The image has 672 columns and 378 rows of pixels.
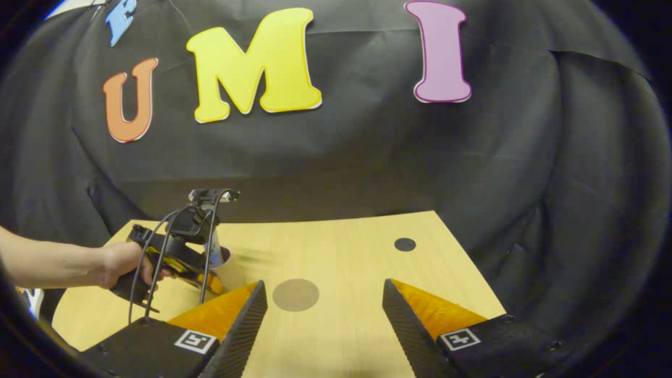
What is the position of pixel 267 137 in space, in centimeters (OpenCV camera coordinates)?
(-18.9, -16.2, 61.1)

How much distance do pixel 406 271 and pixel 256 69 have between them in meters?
0.669

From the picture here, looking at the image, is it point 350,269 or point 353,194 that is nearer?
point 350,269

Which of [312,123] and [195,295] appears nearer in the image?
[195,295]

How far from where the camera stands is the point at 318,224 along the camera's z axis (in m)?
0.628

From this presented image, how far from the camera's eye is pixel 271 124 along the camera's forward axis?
0.595 meters

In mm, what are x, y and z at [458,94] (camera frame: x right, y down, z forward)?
(358, -306, 557)

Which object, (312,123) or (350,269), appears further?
(312,123)

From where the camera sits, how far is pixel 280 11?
1.455ft

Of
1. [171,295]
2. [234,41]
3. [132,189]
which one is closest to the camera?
[171,295]

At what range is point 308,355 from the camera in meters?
0.283

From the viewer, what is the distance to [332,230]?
59.9 centimetres

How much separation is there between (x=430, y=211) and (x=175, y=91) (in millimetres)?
867

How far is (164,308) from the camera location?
12.95 inches

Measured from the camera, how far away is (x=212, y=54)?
476mm

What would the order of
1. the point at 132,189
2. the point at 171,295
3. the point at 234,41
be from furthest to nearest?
the point at 132,189
the point at 234,41
the point at 171,295

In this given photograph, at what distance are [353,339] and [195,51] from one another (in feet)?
2.813

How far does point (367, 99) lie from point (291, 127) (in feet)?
0.730

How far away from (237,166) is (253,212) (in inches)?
6.84

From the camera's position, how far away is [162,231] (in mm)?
583

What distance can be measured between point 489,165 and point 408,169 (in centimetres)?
29.9

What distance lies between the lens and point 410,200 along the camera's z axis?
72.6 cm

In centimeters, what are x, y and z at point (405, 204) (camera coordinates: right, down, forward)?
(22.8, 5.8, 73.3)
